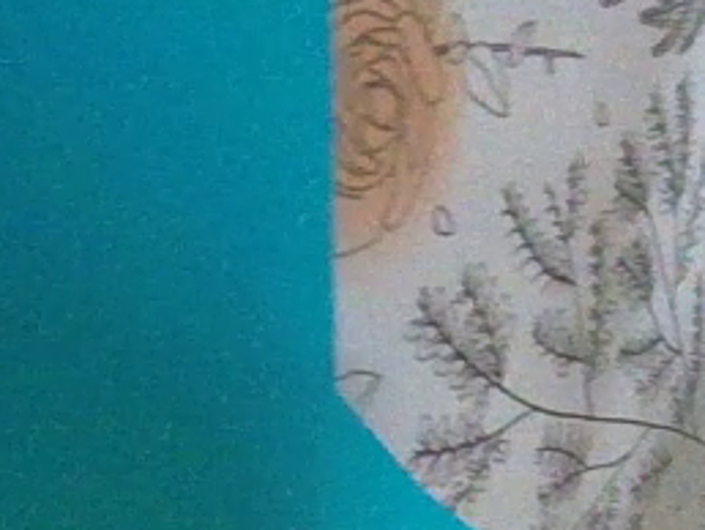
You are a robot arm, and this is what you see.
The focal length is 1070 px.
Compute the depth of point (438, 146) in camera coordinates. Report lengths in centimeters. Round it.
It's 11 centimeters away.
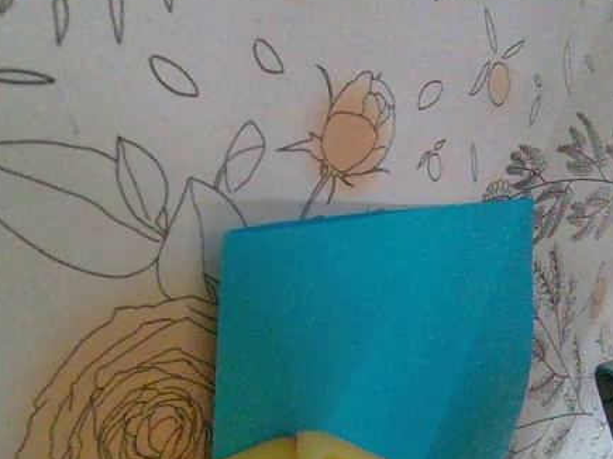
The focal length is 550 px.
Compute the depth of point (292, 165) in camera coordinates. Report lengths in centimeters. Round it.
It's 9 centimeters away.
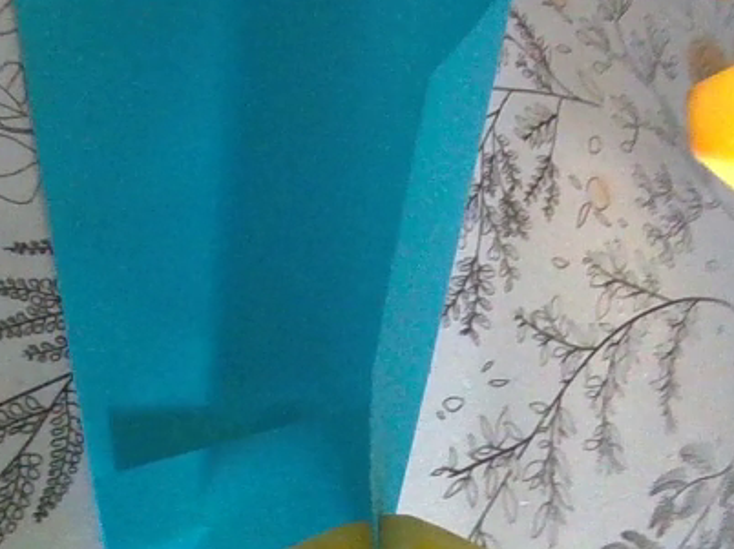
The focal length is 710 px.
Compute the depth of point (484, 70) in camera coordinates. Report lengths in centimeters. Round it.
It's 16 centimeters away.
